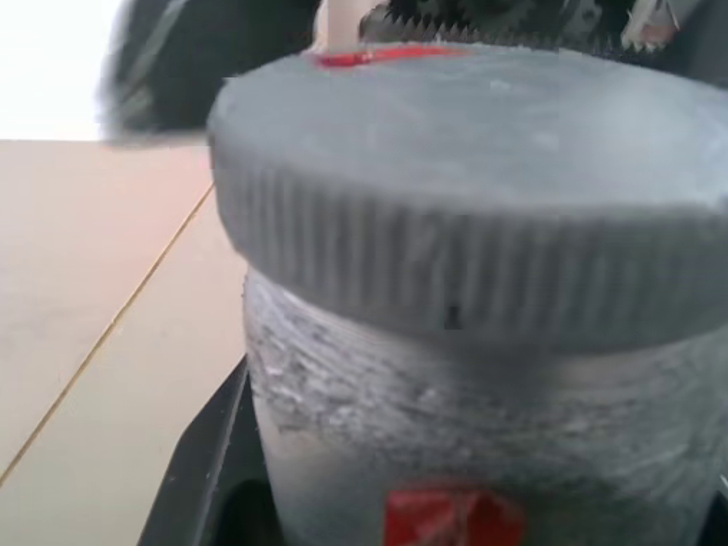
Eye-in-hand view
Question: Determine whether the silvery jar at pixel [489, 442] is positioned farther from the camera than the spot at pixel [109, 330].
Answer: no

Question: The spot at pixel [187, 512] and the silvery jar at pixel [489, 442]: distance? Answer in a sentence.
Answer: The spot at pixel [187, 512] and the silvery jar at pixel [489, 442] sit about 0.033 meters from each other.

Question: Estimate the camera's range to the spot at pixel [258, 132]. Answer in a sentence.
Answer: The estimated depth of the spot at pixel [258, 132] from the camera is 0.056 meters.

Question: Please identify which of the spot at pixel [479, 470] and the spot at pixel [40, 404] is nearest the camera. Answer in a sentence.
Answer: From the camera's viewpoint, the closer of the spot at pixel [479, 470] and the spot at pixel [40, 404] is the spot at pixel [479, 470].

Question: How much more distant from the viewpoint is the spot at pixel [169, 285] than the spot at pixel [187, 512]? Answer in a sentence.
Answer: With the spot at pixel [187, 512] set to zero depth, the spot at pixel [169, 285] sits at 0.380 meters.

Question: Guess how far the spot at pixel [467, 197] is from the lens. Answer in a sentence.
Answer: The spot at pixel [467, 197] appears at a camera distance of 0.047 meters.

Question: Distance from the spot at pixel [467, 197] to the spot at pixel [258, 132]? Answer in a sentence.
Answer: The distance separating the spot at pixel [258, 132] and the spot at pixel [467, 197] is roughly 0.022 meters.

